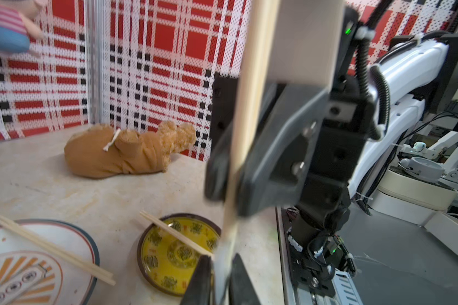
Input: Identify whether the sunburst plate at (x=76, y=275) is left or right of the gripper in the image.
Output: Left.
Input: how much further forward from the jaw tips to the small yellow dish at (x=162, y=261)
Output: Approximately 12.7 centimetres.
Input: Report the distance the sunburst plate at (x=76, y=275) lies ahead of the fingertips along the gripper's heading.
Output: Approximately 8.6 centimetres.
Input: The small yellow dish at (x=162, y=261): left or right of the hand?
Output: Left.
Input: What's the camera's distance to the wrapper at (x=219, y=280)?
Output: Approximately 7.6 centimetres.
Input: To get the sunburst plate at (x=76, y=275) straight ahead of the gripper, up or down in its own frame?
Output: Down.
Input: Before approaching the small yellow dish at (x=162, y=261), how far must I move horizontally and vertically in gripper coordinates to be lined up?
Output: 8.6 centimetres to the left / 17.4 centimetres down.
